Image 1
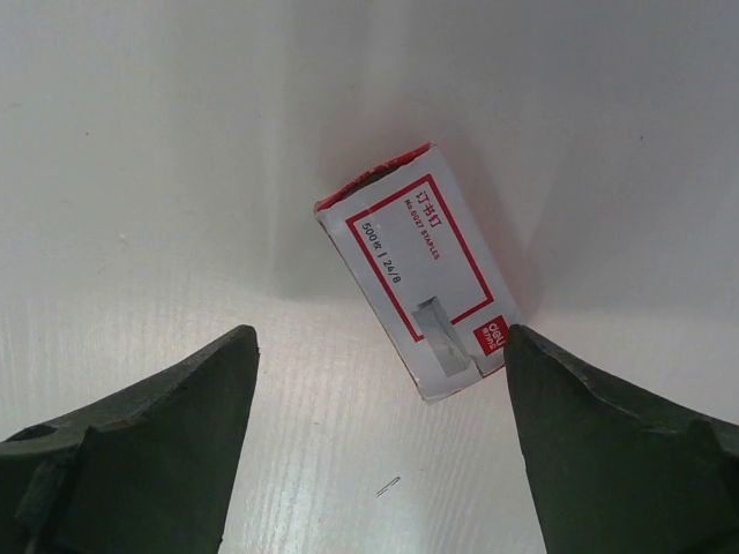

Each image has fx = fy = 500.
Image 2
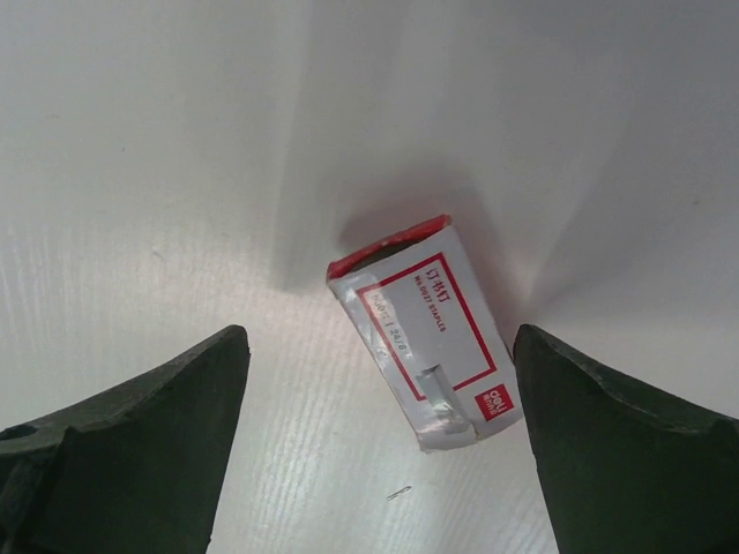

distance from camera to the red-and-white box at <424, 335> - 136 millimetres
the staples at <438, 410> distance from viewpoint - 145 millimetres
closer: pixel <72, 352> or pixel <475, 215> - pixel <475, 215>
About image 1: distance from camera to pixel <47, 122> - 153 millimetres
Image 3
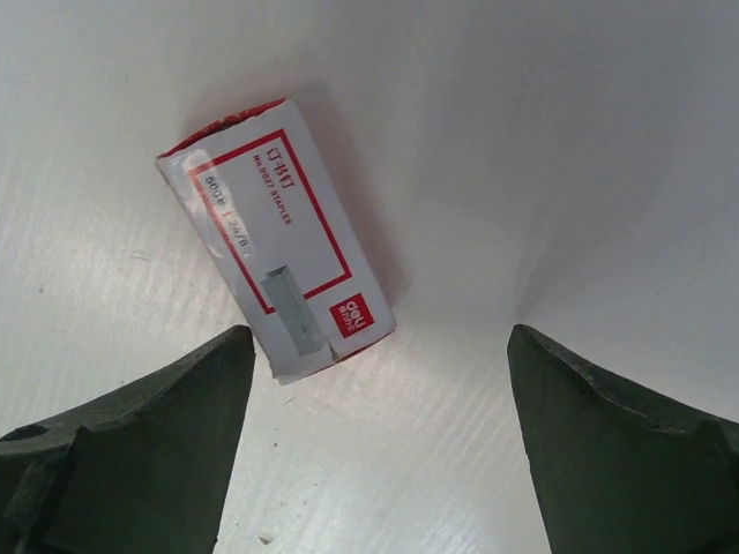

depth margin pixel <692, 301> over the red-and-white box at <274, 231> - 20 millimetres
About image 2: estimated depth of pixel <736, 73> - 115 millimetres
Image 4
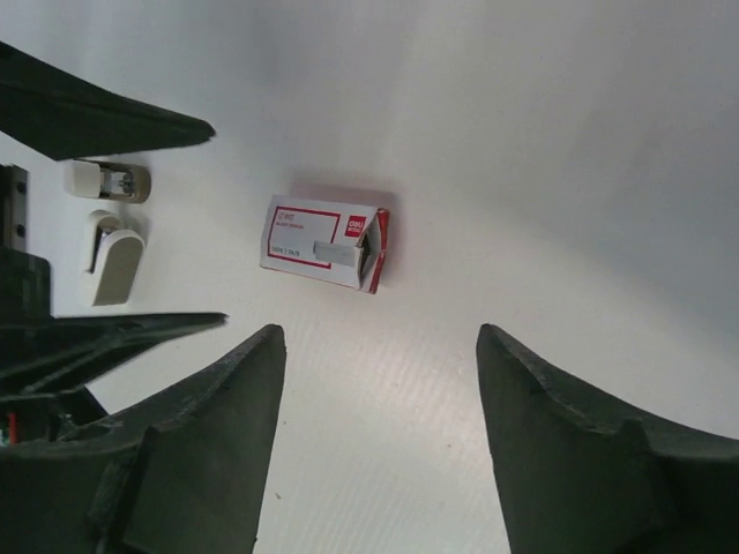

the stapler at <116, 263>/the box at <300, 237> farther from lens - the stapler
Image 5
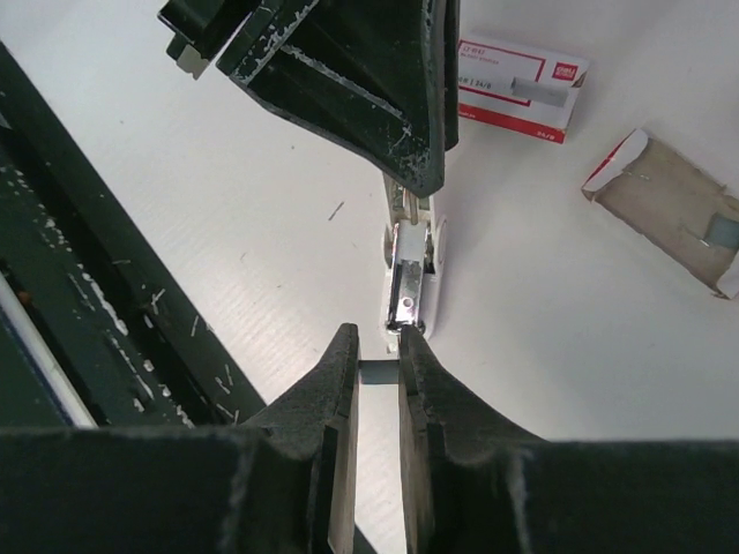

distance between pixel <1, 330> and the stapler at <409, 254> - 257 millimetres
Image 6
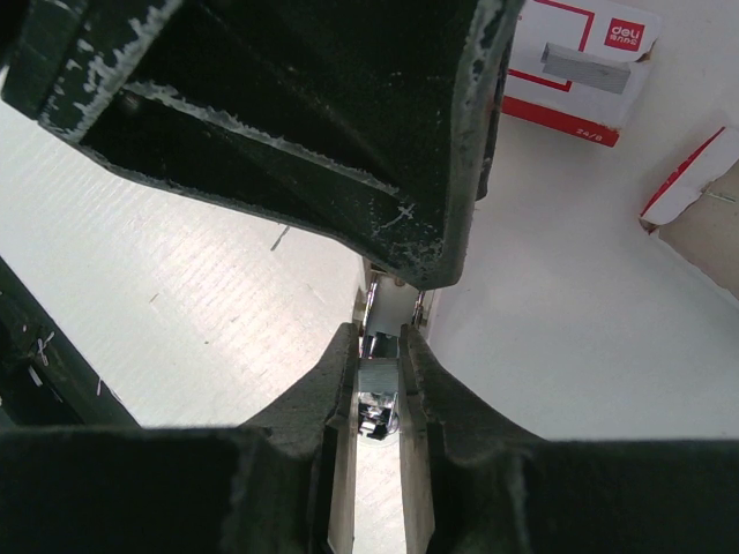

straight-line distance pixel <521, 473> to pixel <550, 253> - 144 millimetres
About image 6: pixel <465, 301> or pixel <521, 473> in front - pixel <521, 473>
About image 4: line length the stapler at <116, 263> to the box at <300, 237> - 174 millimetres
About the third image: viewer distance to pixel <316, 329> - 138 millimetres
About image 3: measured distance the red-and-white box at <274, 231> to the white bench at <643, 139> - 104 millimetres
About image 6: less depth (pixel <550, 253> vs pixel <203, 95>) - pixel <203, 95>
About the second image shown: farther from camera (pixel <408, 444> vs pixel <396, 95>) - pixel <408, 444>
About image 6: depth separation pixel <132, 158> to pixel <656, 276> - 82 millimetres
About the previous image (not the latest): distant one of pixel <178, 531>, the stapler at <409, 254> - the stapler at <409, 254>
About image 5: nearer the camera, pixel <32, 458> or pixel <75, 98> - pixel <32, 458>
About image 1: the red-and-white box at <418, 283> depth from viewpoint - 140 millimetres
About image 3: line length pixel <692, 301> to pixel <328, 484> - 136 millimetres
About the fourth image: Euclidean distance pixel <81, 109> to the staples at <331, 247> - 113 millimetres
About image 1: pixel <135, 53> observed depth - 144 millimetres
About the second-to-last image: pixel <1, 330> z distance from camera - 307 millimetres
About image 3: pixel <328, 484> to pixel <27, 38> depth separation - 47 millimetres
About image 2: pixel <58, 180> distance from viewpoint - 159 millimetres
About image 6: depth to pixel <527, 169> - 166 millimetres
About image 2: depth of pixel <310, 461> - 197 millimetres
